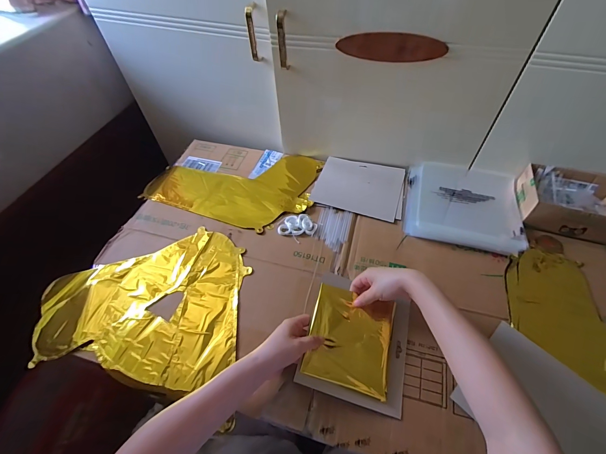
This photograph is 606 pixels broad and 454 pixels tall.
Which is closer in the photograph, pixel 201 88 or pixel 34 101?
pixel 34 101

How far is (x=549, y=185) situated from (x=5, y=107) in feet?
4.071

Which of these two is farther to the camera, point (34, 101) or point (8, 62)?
point (34, 101)

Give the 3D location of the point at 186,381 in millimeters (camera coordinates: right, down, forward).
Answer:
(-187, 249, 487)

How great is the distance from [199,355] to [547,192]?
75.8 centimetres

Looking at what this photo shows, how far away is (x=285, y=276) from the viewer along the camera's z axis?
589mm

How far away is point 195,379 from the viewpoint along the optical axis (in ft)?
1.612

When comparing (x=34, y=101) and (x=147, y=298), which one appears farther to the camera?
(x=34, y=101)

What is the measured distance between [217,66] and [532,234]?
1021 mm

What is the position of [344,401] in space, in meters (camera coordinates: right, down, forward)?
(0.063, 0.267, 0.462)

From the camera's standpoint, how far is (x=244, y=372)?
0.424 metres

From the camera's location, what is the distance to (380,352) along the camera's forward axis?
0.482 m

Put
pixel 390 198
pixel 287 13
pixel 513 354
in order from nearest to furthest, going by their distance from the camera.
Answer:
pixel 513 354
pixel 287 13
pixel 390 198

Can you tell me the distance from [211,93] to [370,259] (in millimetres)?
832

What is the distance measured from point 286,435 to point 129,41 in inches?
41.62

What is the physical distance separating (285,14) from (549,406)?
77.4 centimetres

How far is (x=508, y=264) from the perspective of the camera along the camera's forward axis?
1.917 ft

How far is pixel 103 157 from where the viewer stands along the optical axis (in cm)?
98.9

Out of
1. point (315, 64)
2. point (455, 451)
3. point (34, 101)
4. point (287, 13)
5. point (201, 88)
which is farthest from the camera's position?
point (201, 88)

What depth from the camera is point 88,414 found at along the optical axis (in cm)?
91.0

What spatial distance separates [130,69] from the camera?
0.862 m

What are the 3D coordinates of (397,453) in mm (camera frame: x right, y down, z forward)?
(134, 321, 428)

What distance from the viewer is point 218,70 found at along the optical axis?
102.3 centimetres
